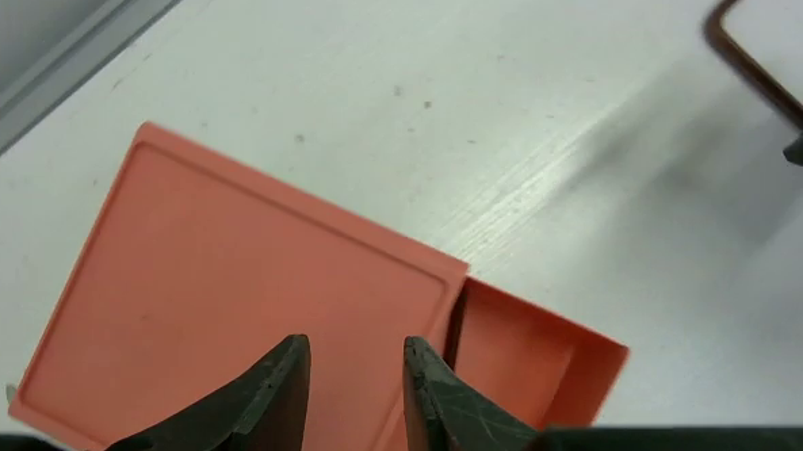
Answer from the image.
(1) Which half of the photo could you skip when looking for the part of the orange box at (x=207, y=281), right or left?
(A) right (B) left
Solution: (A)
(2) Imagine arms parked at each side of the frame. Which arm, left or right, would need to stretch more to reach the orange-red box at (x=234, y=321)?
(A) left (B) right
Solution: (B)
